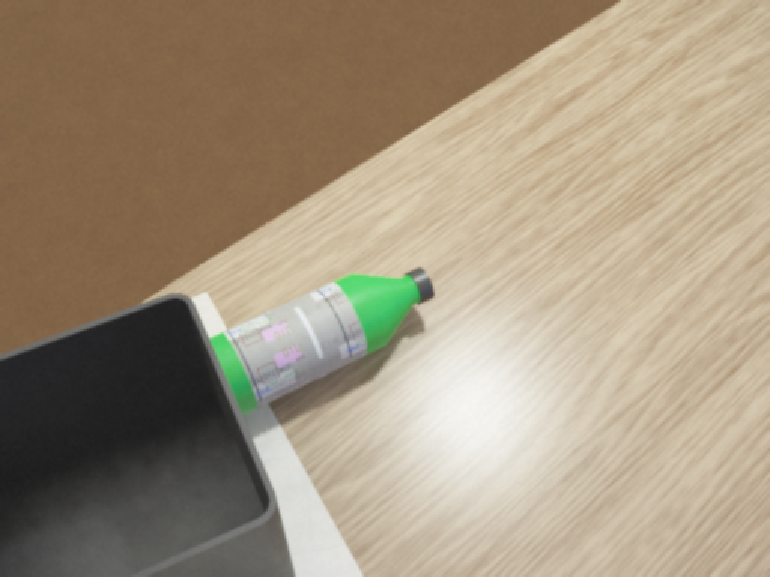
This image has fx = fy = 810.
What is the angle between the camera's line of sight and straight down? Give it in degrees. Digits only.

35

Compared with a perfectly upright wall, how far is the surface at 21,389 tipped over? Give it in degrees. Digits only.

0

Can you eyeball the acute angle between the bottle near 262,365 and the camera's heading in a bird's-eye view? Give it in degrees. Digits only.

58

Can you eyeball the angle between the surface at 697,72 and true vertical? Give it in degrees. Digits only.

90

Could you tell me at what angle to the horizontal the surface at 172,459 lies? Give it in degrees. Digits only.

0

